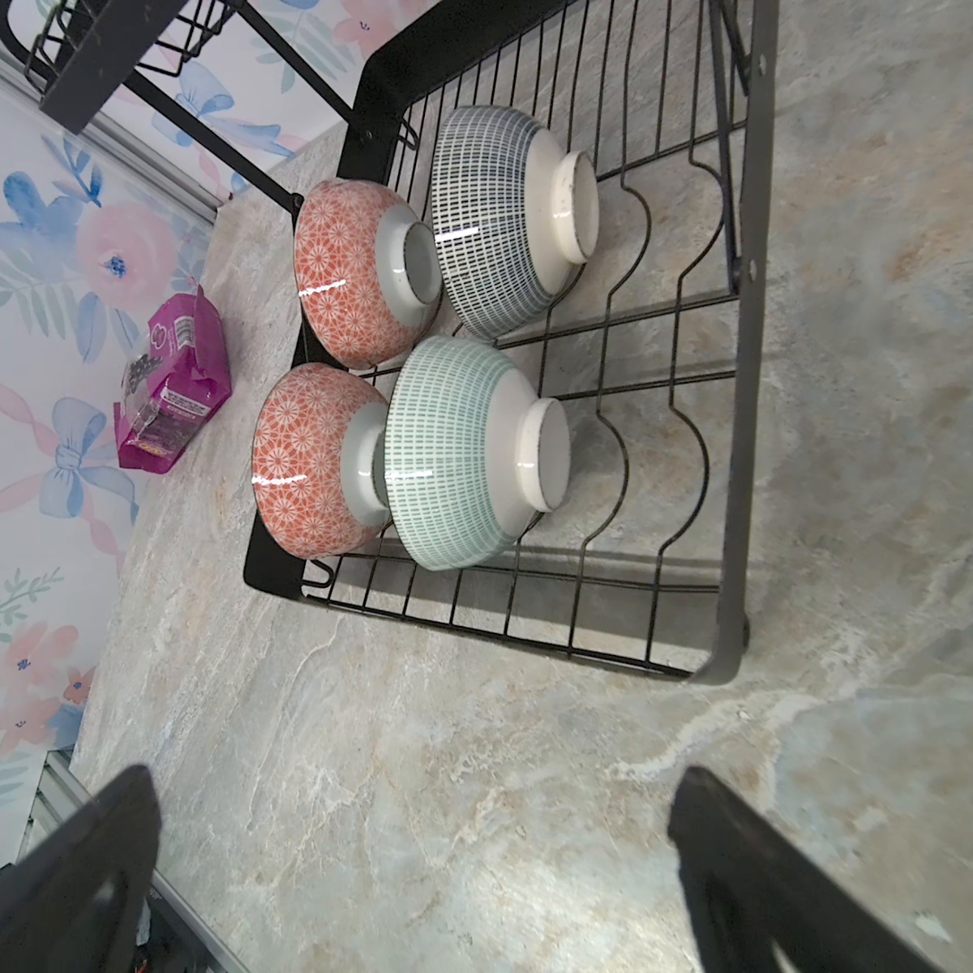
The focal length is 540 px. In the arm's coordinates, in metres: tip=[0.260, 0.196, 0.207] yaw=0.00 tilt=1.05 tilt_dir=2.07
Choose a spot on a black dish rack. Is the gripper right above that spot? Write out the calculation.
Black dish rack: pixel (587, 599)
Going straight down, the gripper lands at: (717, 766)
Offset right in the image: about -0.047 m
Offset up in the image: about 0.071 m
Image right, in the arm's axes = (cos(yaw), sin(yaw)) = (cos(0.00), sin(0.00)) = (1.000, 0.000)
Image up, in the arm's axes = (-sin(yaw), cos(yaw)) = (0.000, 1.000)
Move = offset right * image right + offset up * image up = -0.047 * (1.000, 0.000) + 0.071 * (0.000, 1.000) = (-0.047, 0.071) m
Target = tip + move = (0.260, 0.196) + (-0.047, 0.071) = (0.213, 0.267) m
Length of the move = sqrt((-0.047)^2 + 0.071^2) = 0.085 m
Lined up (within 0.02 m)? 0.085 >= 0.02, so no
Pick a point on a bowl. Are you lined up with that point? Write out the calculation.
Bowl: pixel (366, 255)
Going straight down, the gripper lands at: (717, 766)
Offset right in the image: about -0.123 m
Offset up in the image: about 0.263 m
Image right, in the arm's axes = (cos(yaw), sin(yaw)) = (cos(0.00), sin(0.00)) = (1.000, 0.000)
Image up, in the arm's axes = (-sin(yaw), cos(yaw)) = (0.000, 1.000)
Move = offset right * image right + offset up * image up = -0.123 * (1.000, 0.000) + 0.263 * (0.000, 1.000) = (-0.123, 0.263) m
Target = tip + move = (0.260, 0.196) + (-0.123, 0.263) = (0.137, 0.459) m
Length of the move = sqrt((-0.123)^2 + 0.263^2) = 0.290 m
Lined up (within 0.02 m)? 0.290 >= 0.02, so no
